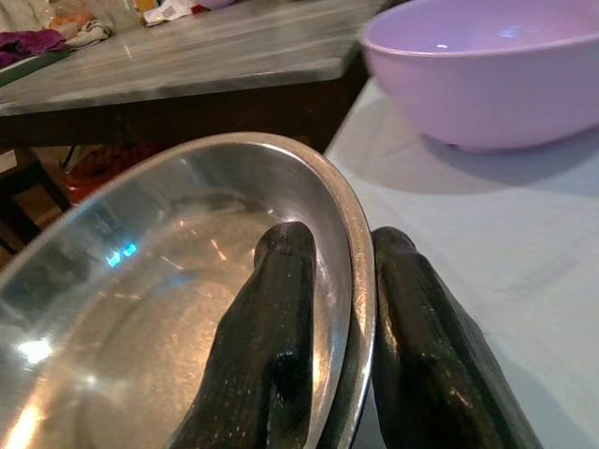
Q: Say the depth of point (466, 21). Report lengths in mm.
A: I'd estimate 233 millimeters.
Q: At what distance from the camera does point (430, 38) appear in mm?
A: I'd say 230 millimeters.
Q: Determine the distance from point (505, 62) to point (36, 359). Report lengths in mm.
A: 218 millimeters or so.
